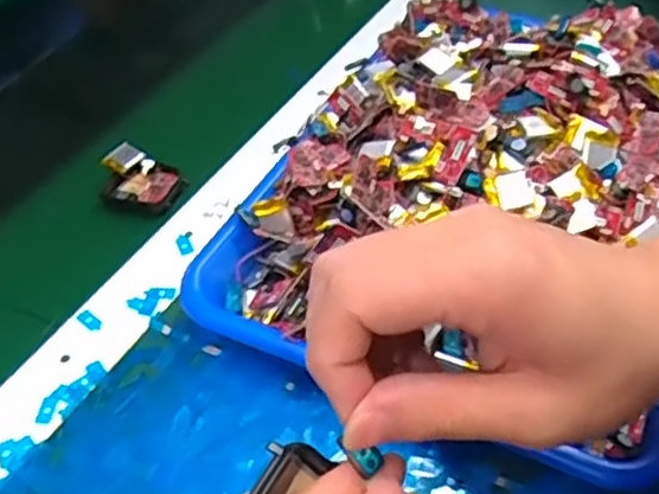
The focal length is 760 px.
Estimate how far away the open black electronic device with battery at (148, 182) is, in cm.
47.2
